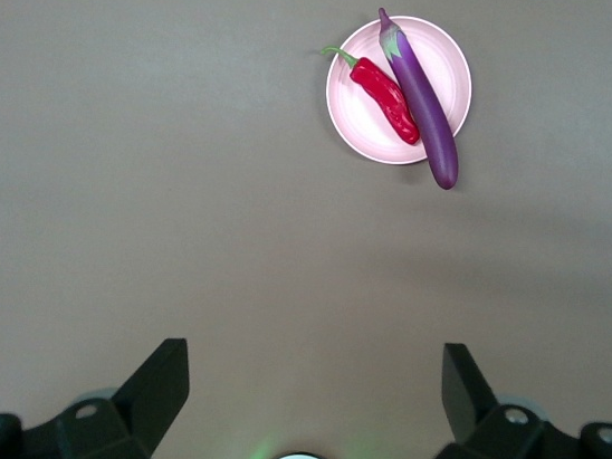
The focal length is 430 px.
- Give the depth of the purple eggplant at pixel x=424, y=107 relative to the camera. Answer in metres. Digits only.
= 0.559
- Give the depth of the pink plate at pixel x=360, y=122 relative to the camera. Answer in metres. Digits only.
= 0.621
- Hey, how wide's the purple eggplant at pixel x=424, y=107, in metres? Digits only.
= 0.037
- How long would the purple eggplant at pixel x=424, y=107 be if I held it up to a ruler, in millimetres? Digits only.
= 248
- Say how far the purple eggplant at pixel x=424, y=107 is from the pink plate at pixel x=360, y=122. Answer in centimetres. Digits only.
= 10.3
